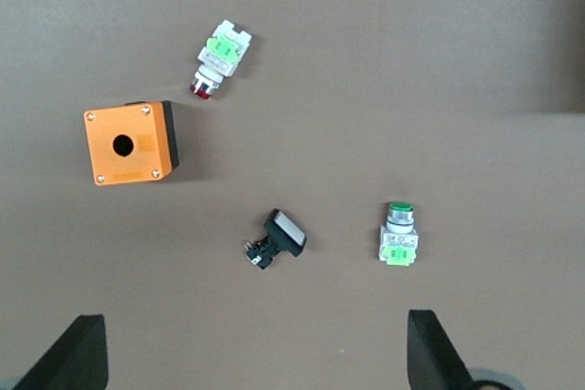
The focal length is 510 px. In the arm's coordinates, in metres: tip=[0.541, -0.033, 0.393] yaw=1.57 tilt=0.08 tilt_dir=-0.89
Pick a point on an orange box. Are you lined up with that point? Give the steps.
Orange box: pixel (132, 140)
Where the gripper would land: (307, 134)
Gap right in the picture ≈ -0.173 m
Gap up in the picture ≈ 0.006 m
Picture right, in the arm's axes = (cos(yaw), sin(yaw)) = (cos(1.57), sin(1.57)) = (0.001, 1.000)
Picture up, in the arm's axes = (-sin(yaw), cos(yaw)) = (-1.000, 0.001)
Move = gap right × picture right + gap up × picture up = -0.173 × (0.001, 1.000) + 0.006 × (-1.000, 0.001) = (-0.006, -0.173) m
Target = tip + move = (0.541, -0.033) + (-0.006, -0.173) = (0.535, -0.206) m
Distance to move = √((-0.006)² + (-0.173)²) = 0.173 m
Lined up (within 0.02 m)? 0.173 ≥ 0.02, so no
